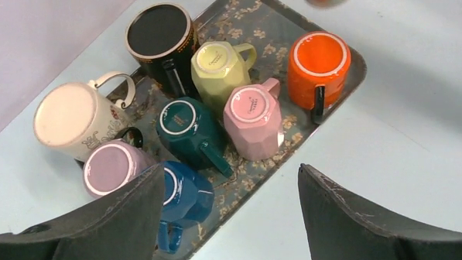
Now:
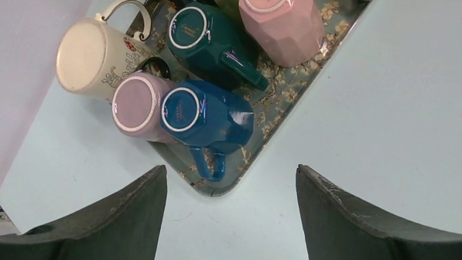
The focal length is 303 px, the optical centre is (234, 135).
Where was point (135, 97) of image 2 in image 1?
[111, 164]
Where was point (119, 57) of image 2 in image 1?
[103, 123]
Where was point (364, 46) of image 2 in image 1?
[312, 156]
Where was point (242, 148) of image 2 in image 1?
[199, 224]
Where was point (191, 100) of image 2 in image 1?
[170, 180]
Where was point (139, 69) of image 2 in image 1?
[119, 137]
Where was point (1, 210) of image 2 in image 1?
out of view
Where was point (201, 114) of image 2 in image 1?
[177, 193]
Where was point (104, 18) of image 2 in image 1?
[97, 85]
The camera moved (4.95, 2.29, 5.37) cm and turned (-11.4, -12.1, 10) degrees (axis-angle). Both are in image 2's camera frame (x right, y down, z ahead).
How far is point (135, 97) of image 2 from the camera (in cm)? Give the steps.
Match in image 1: (111, 164)
Lens distortion: small
With the camera's turn undone = (111, 164) rotated by (11.4, 12.1, -10) degrees = (182, 118)
Disparity in x = 182 - 135 = 47 px
Pixels from centre = 182 - 234 = -52 px
Depth = (focal length · move right - pixels from centre · move ahead) / disparity = (303 · 4.95 - (-52) · 5.37) / 47 = (1499.85 - (-279.24)) / 47 = 1779.09 / 47 = 37.9 cm
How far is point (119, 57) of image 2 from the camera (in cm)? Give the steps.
Match in image 1: (103, 123)
Lens distortion: small
With the camera's turn undone = (103, 123) rotated by (11.4, 12.1, -10) degrees = (166, 81)
Disparity in x = 166 - 119 = 47 px
Pixels from centre = 166 - 234 = -68 px
Depth = (focal length · move right - pixels from centre · move ahead) / disparity = (303 · 4.95 - (-68) · 5.37) / 47 = (1499.85 - (-365.16)) / 47 = 1865.01 / 47 = 39.7 cm
